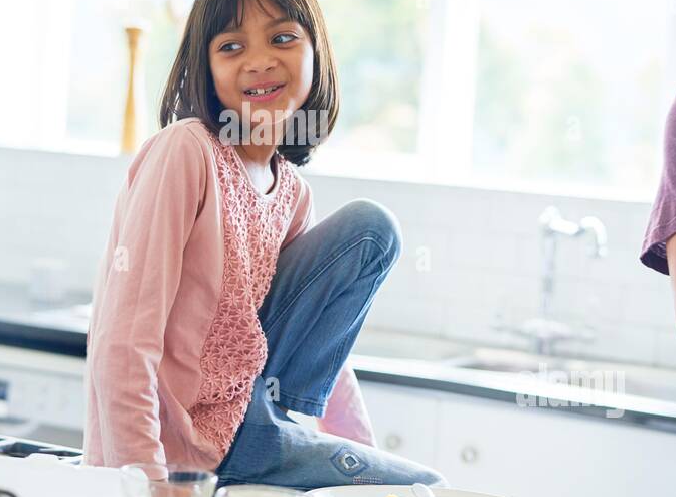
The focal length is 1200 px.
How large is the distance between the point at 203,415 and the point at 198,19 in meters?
0.56

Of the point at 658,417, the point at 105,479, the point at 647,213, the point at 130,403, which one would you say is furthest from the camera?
the point at 647,213

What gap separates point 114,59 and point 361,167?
92 centimetres

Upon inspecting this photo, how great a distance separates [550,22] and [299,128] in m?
1.54

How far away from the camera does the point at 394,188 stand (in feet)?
10.5

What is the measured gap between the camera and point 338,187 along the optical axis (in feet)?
10.6

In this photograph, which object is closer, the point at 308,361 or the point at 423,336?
the point at 308,361

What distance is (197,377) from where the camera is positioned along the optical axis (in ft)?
5.02

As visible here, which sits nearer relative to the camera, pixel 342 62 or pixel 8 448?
pixel 8 448

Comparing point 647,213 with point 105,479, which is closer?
point 105,479

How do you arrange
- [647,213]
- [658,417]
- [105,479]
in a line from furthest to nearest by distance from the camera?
[647,213] → [658,417] → [105,479]

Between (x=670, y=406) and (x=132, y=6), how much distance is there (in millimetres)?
2128

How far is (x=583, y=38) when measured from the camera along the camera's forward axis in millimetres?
3237

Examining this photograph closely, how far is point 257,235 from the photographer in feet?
5.46

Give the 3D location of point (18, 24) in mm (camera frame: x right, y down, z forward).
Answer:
(-1006, -704, 3707)

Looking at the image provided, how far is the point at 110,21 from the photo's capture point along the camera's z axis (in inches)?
147

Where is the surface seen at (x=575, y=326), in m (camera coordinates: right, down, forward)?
(0.59, 0.19, 3.03)

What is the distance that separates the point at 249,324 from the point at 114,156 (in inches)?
77.8

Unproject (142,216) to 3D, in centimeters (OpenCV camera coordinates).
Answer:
(-24, -4, 149)

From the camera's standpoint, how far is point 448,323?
316 centimetres

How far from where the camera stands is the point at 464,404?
2468 millimetres

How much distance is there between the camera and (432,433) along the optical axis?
249 cm

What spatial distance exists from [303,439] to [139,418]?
0.81ft
